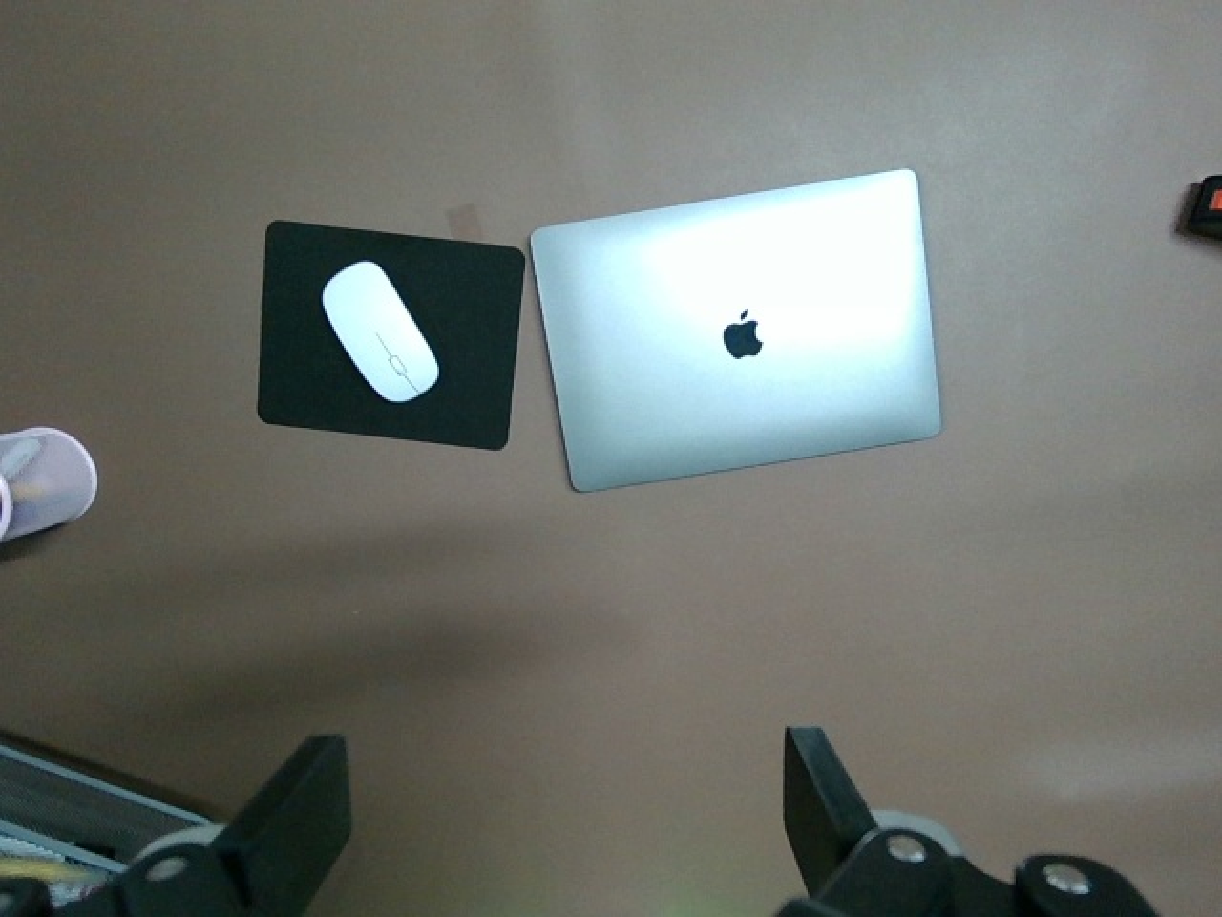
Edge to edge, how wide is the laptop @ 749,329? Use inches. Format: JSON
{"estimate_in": 8.2}
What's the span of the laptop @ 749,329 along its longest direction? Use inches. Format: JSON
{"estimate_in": 11.9}
